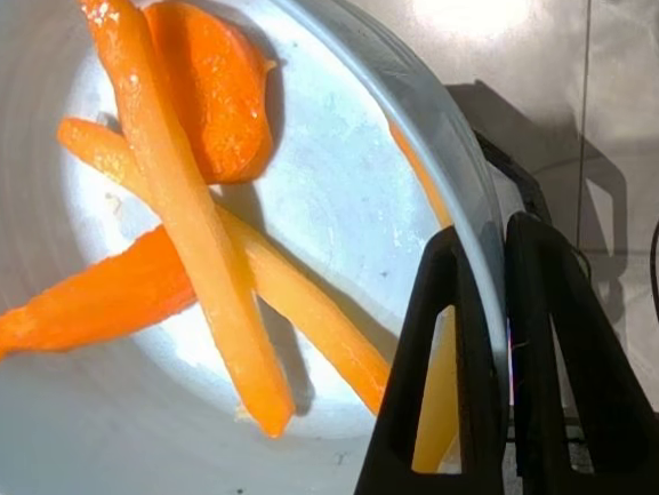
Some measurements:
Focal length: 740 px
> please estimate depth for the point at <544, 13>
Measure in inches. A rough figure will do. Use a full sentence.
The distance between the lens and the point at <544, 13> is 38 inches.
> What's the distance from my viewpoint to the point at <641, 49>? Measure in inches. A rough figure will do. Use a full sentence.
From the look of it, the point at <641, 49> is 37 inches from the camera.
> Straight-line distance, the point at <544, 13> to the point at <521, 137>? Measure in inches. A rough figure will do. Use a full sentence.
Going straight from the point at <544, 13> to the point at <521, 137> covers 7 inches.
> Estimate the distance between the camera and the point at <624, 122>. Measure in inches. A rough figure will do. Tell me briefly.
The point at <624, 122> is at a depth of 39 inches.
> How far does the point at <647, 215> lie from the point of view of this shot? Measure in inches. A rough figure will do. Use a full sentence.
The camera is separated from the point at <647, 215> by 40 inches.
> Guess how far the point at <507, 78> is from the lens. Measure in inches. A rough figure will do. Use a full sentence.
The range from the camera to the point at <507, 78> is 40 inches.
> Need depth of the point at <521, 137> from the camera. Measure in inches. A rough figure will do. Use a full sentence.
The estimated depth of the point at <521, 137> from the camera is 41 inches.
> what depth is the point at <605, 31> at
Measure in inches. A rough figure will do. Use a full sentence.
The range from the camera to the point at <605, 31> is 38 inches.
